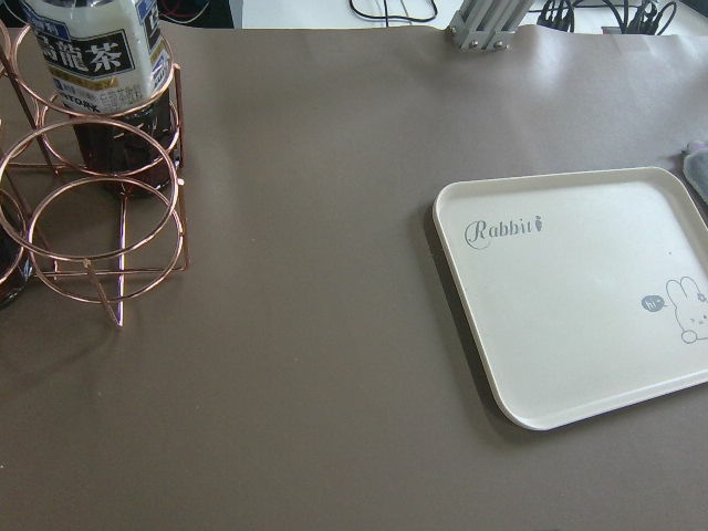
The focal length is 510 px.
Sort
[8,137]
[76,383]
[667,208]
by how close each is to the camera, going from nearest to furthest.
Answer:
[76,383], [8,137], [667,208]

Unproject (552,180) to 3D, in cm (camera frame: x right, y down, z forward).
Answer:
(19.6, -8.7, 51.1)

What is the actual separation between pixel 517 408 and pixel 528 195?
209mm

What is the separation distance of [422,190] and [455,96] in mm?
129

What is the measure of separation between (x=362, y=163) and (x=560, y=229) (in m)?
0.201

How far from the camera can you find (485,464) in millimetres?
381

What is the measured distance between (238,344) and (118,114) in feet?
0.555

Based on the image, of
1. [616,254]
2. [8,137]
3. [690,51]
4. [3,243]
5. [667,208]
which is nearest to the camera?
[3,243]

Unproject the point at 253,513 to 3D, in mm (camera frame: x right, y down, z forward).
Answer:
(-64, 156, 327)

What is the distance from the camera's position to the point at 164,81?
0.306 m

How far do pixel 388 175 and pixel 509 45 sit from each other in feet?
0.832

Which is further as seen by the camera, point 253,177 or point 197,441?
point 253,177

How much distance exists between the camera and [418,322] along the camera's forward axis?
0.414 metres

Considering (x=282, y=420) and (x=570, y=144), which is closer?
(x=282, y=420)

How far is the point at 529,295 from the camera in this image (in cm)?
45.3

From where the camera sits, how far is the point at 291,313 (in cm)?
38.8

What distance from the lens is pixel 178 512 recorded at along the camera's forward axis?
1.040 feet

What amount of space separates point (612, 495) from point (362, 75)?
1.403 feet

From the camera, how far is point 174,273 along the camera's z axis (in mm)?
377

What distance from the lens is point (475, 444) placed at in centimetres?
38.5

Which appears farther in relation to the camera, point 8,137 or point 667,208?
point 667,208

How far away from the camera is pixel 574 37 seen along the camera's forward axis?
0.628 m

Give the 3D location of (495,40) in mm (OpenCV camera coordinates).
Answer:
(154, -250, 563)
